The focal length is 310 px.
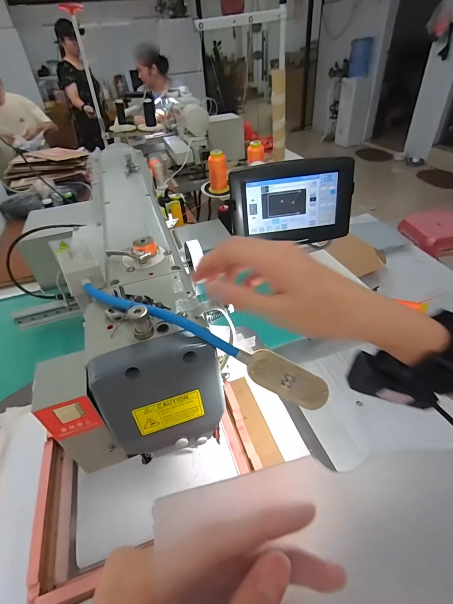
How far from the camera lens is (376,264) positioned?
3.773 ft

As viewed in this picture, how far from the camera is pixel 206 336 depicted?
27.0 centimetres

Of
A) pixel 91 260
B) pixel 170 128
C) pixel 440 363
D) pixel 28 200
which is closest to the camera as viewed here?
pixel 440 363

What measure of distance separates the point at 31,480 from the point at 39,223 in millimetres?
585

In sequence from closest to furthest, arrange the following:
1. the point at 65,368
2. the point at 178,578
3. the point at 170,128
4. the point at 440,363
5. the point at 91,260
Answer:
the point at 178,578
the point at 440,363
the point at 65,368
the point at 91,260
the point at 170,128

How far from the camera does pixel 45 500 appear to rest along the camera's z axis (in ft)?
1.304

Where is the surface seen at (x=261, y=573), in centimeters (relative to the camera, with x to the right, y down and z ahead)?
(1.4, 11.1, 12.7)

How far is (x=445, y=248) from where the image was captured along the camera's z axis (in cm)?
161.6

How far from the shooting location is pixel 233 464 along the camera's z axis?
1.421 ft

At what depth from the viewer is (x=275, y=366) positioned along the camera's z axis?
272 mm

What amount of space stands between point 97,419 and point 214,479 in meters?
0.224

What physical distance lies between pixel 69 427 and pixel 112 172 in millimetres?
529

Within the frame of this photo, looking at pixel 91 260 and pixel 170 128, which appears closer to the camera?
pixel 91 260

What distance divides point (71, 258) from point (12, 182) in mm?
1411

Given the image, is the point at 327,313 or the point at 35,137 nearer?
the point at 327,313

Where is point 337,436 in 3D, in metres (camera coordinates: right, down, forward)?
(0.161, 0.195, 0.454)

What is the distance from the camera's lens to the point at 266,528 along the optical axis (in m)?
0.138

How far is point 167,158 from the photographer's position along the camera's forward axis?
1.793 m

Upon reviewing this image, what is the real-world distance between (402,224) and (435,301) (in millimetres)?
813

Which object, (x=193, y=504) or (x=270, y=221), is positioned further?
(x=270, y=221)

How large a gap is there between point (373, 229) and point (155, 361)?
144.4 cm

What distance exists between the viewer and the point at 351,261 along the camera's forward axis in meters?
1.172

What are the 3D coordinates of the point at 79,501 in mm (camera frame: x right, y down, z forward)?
(-191, 259, 407)
